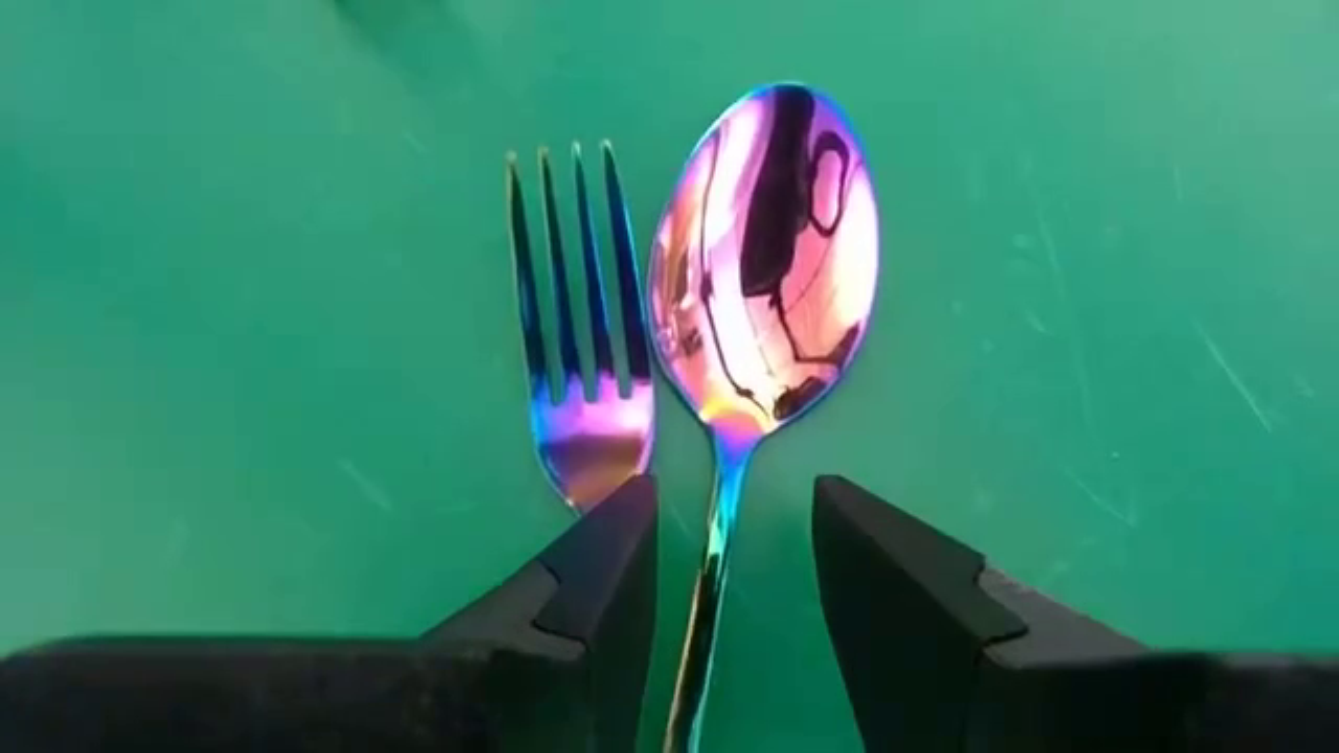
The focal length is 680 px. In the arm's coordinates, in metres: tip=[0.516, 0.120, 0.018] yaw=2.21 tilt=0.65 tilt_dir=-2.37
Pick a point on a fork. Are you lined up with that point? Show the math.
Fork: pixel (595, 427)
Spot straight below the gripper: (741, 500)
Gap right in the image ~ -0.026 m
Gap up in the image ~ 0.012 m
Image right, in the arm's axes = (cos(yaw), sin(yaw)) = (cos(2.21), sin(2.21)) = (-0.597, 0.803)
Image up, in the arm's axes = (-sin(yaw), cos(yaw)) = (-0.803, -0.597)
Move = gap right * image right + gap up * image up = -0.026 * (-0.597, 0.803) + 0.012 * (-0.803, -0.597) = (0.006, -0.028) m
Goal = tip + move = (0.516, 0.120) + (0.006, -0.028) = (0.522, 0.092) m
Length of the move = sqrt(0.006**2 + (-0.028)**2) = 0.029 m
Lined up (within 0.02 m)? 0.029 >= 0.02, so no
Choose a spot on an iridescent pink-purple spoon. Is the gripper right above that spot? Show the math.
Iridescent pink-purple spoon: pixel (764, 231)
Spot straight below the gripper: (741, 500)
Gap right in the image ~ 0.005 m
Gap up in the image ~ 0.045 m
Image right, in the arm's axes = (cos(yaw), sin(yaw)) = (cos(2.21), sin(2.21)) = (-0.597, 0.803)
Image up, in the arm's axes = (-sin(yaw), cos(yaw)) = (-0.803, -0.597)
Move = gap right * image right + gap up * image up = 0.005 * (-0.597, 0.803) + 0.045 * (-0.803, -0.597) = (-0.039, -0.023) m
Goal = tip + move = (0.516, 0.120) + (-0.039, -0.023) = (0.477, 0.097) m
Length of the move = sqrt((-0.039)**2 + (-0.023)**2) = 0.045 m
Lined up (within 0.02 m)? 0.045 >= 0.02, so no
